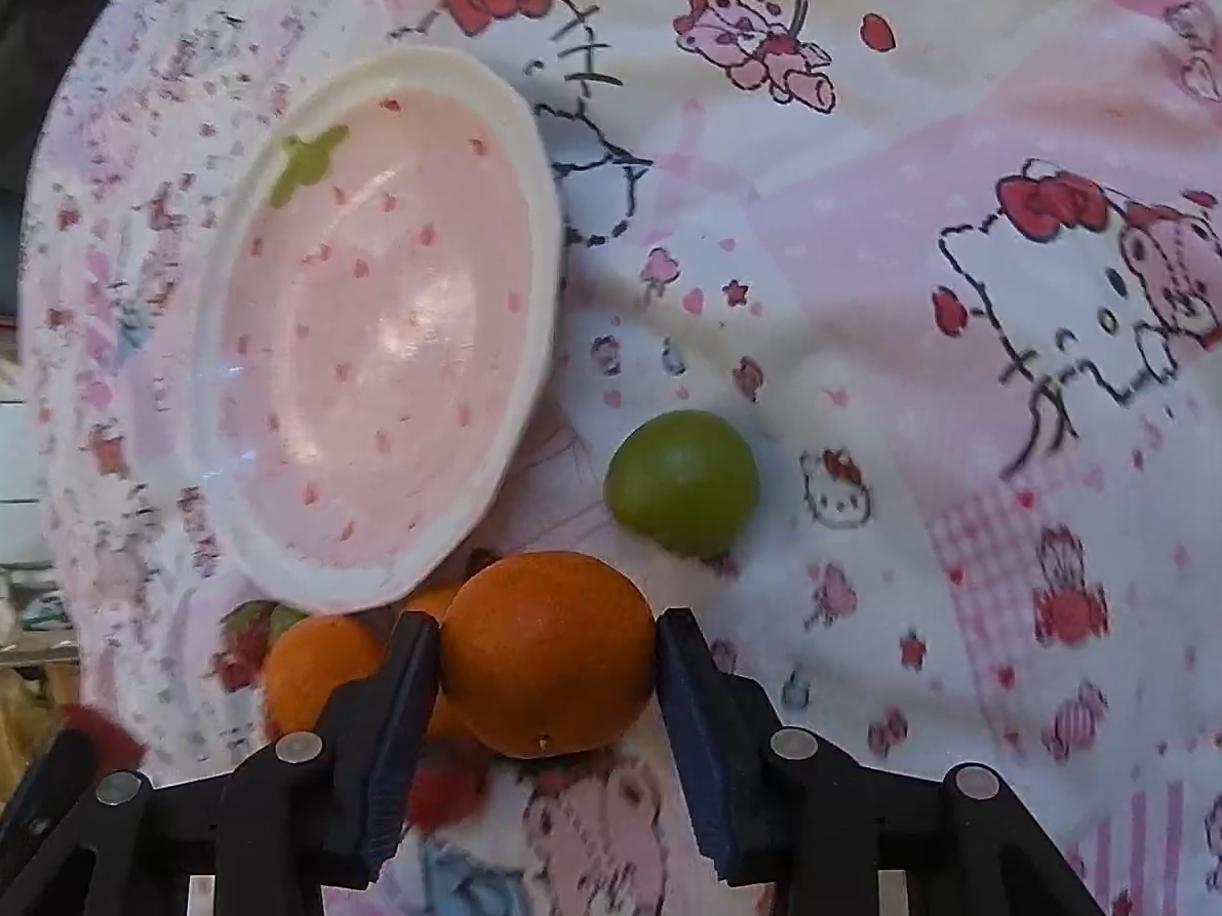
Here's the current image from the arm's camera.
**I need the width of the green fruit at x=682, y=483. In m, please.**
0.032 m

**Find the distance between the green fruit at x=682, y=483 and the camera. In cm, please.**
12.6 cm

